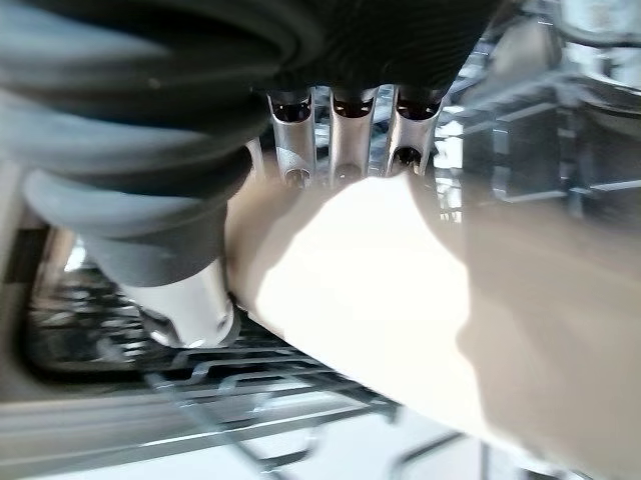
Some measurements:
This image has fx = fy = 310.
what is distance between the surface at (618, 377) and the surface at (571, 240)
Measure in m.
approx. 0.045 m
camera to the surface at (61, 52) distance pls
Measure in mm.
approx. 40 mm
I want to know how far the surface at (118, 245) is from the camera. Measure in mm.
approx. 74 mm
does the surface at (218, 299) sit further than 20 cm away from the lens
no
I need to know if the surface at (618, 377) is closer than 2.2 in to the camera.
no
